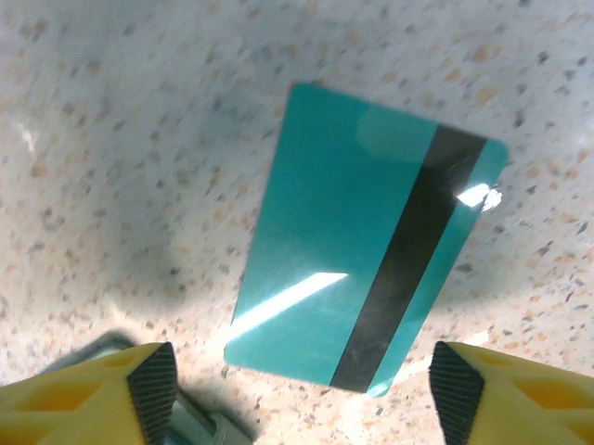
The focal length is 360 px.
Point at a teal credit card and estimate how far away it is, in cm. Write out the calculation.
Position in the image: (378, 189)
Edges: (258, 221), (449, 269)
Size in the image = √((449 − 258)² + (269 − 221)²) = 197 px
True size ≈ 5.3 cm
Depth = focal length × true size ÷ size in the image = 360 × 5.3 ÷ 197 = 9.7 cm
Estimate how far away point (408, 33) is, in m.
0.077
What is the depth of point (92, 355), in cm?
11.4
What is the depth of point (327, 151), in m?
0.087
